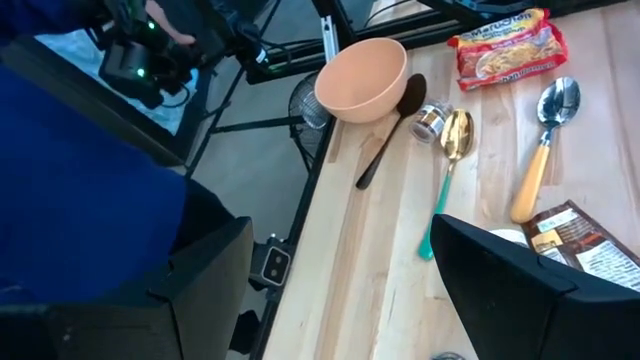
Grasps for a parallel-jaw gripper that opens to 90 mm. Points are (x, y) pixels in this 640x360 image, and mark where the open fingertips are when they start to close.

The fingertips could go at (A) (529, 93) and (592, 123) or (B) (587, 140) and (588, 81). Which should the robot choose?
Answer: A

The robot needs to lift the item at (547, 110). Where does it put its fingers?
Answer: [[528, 92], [596, 122]]

